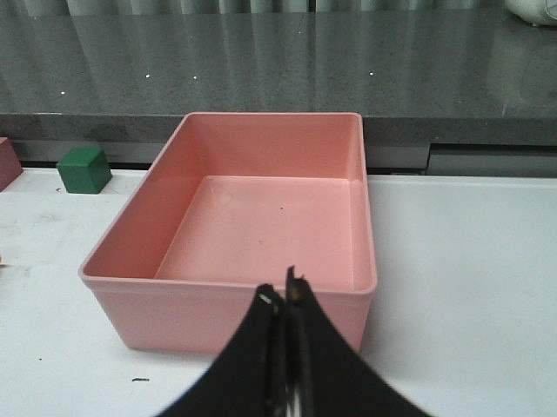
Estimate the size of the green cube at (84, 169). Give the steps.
Physical size ≈ 6.7 cm
Endpoints: (84, 148), (84, 193)
Apparent size = 193 - 148 = 45 px
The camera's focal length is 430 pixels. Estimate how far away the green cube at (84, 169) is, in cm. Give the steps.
Depth = focal length · physical size / apparent size = 430 · 6.7 / 45 = 64.0 cm
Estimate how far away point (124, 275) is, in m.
0.421
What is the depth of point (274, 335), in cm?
8.7
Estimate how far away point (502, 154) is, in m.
0.611
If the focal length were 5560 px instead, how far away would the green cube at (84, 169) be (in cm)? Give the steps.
Depth = focal length · physical size / apparent size = 5560 · 6.7 / 45 = 827.8 cm
